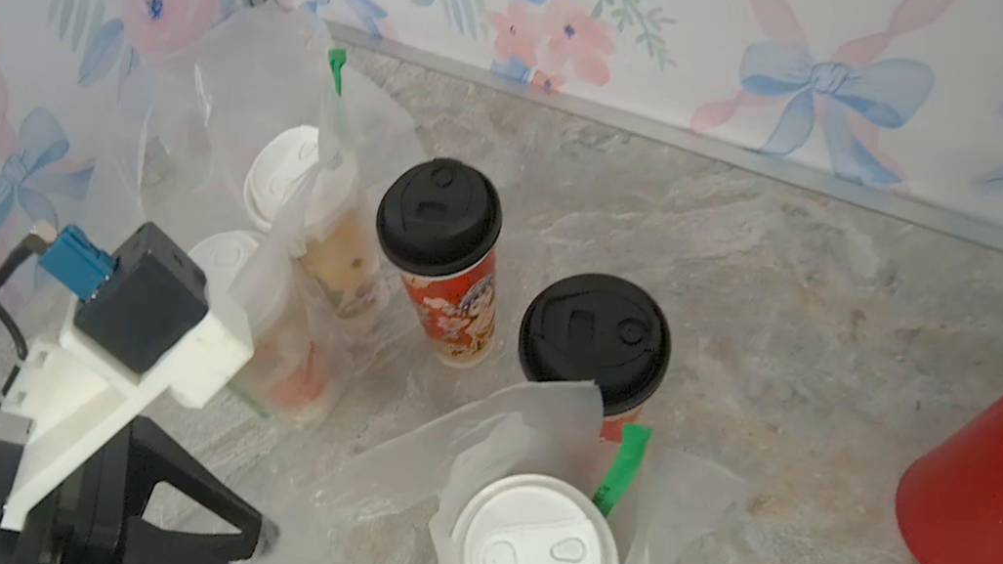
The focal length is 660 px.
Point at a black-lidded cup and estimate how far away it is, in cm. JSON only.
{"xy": [597, 331], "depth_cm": 39.9}
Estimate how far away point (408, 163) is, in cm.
72.6
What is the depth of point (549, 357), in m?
0.39
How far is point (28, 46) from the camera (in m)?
0.70
